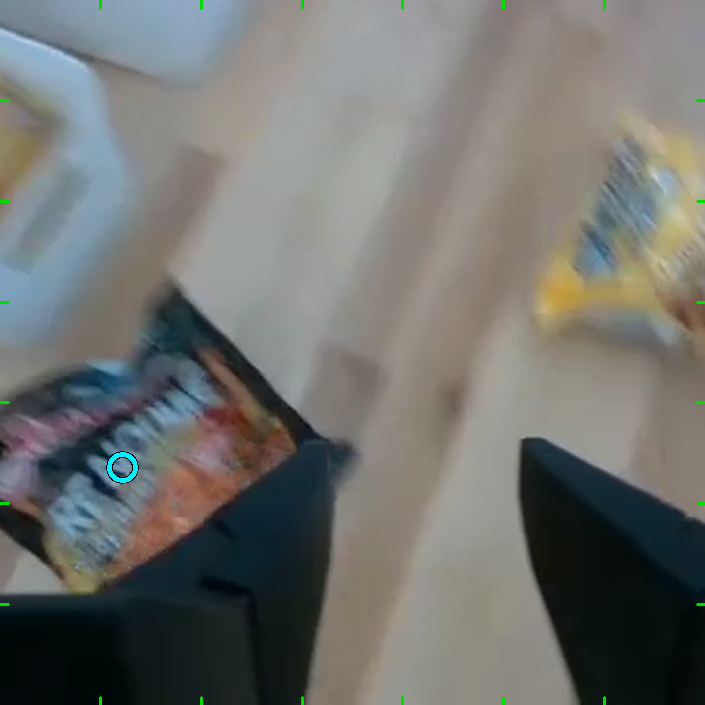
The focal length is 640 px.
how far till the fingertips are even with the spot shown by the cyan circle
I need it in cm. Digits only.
13.4

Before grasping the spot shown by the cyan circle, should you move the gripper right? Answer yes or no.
No

